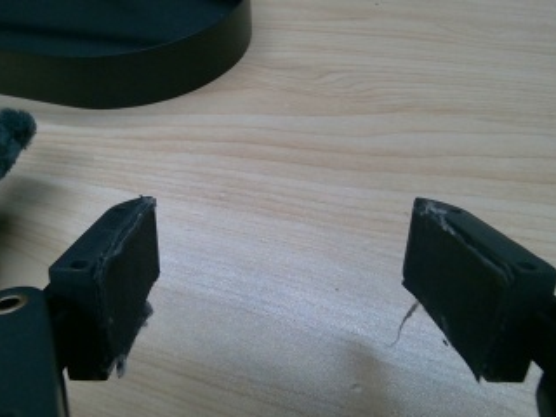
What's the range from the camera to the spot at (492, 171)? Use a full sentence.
From the viewpoint of this photo, the spot at (492, 171) is 6.6 inches away.
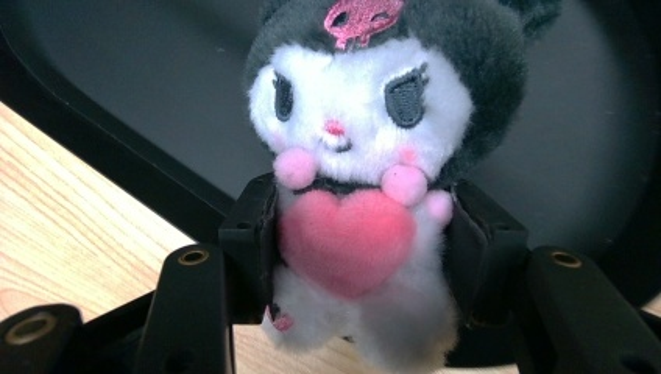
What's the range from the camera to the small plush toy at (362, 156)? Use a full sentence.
From the viewpoint of this photo, the small plush toy at (362, 156) is 2.8 inches away.
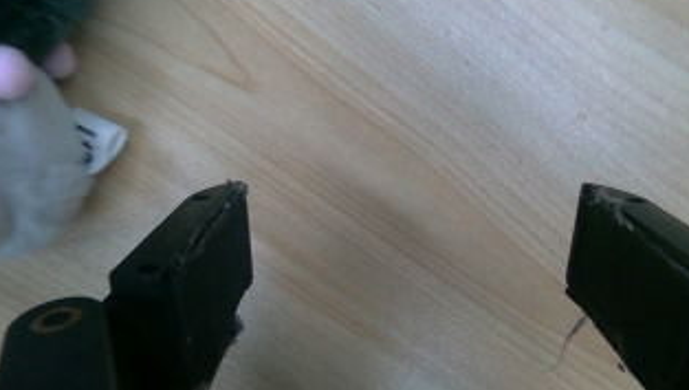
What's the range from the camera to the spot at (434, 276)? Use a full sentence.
From the viewpoint of this photo, the spot at (434, 276) is 5.5 inches away.
